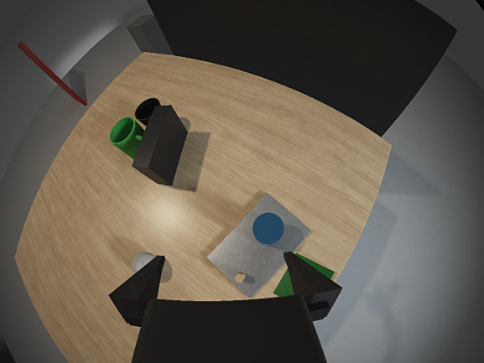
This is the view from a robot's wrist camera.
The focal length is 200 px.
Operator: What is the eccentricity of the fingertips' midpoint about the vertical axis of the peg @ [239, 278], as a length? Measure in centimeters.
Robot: 4.4 cm
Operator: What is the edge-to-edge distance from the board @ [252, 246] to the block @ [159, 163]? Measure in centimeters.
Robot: 16.4 cm
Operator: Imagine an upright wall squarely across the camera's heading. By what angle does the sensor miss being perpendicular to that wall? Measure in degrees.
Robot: 20°
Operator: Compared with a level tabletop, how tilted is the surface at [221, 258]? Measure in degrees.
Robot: 0°
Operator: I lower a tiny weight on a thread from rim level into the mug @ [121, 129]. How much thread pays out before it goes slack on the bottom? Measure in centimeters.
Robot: 8.3 cm
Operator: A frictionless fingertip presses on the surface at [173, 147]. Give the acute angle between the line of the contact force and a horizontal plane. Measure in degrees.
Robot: 0°
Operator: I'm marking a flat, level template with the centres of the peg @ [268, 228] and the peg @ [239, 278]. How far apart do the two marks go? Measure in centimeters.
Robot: 9.4 cm
